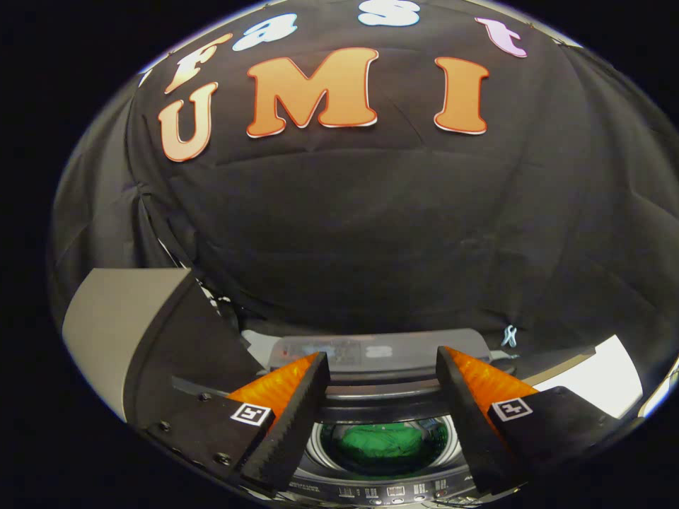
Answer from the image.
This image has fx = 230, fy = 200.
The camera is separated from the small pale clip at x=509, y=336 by 90.2 centimetres.
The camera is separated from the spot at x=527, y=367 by 82.5 centimetres.
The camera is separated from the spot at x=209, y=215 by 79.1 centimetres.
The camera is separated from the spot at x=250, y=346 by 127.0 centimetres.
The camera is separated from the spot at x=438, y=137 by 53.3 centimetres.
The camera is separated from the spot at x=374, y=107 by 50.7 centimetres.
